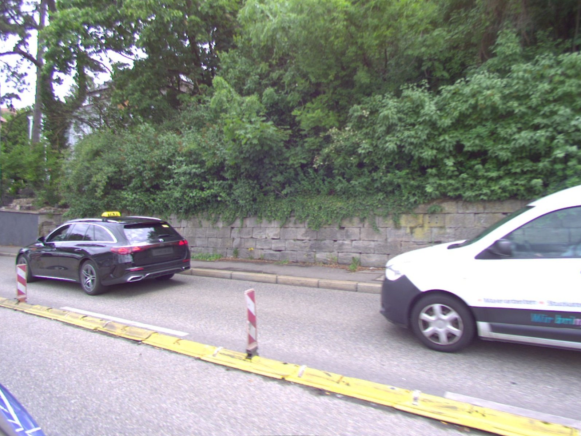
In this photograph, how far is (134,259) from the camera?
6548 millimetres

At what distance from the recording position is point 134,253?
6574 mm

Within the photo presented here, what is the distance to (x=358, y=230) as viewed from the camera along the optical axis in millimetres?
8510

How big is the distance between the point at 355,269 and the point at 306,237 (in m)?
1.72

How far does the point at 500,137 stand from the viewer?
274 inches

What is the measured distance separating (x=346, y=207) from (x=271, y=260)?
249 cm

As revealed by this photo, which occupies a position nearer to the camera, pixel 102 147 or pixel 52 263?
pixel 52 263

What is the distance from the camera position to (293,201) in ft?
31.0

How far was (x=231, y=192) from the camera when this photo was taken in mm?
10418

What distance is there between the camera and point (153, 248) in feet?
22.3

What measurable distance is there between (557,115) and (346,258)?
15.9ft

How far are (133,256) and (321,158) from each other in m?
4.73

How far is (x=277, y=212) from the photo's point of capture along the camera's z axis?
382 inches

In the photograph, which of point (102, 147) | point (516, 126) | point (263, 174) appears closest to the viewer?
point (516, 126)

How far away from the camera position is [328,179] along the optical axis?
9641mm

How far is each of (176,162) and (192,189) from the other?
101 cm

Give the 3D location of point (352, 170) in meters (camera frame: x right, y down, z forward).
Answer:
(1.46, -1.10, 8.57)

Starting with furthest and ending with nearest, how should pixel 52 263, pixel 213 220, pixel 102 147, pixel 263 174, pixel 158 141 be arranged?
pixel 102 147 > pixel 158 141 > pixel 213 220 > pixel 263 174 > pixel 52 263

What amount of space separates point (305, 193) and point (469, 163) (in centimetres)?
387

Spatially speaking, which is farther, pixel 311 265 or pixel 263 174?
pixel 263 174

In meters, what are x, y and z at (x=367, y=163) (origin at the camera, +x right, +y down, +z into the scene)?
(1.86, -1.28, 8.75)

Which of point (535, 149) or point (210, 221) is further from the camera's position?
point (210, 221)

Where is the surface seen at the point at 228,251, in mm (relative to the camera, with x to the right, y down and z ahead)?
(-1804, 955, 10549)
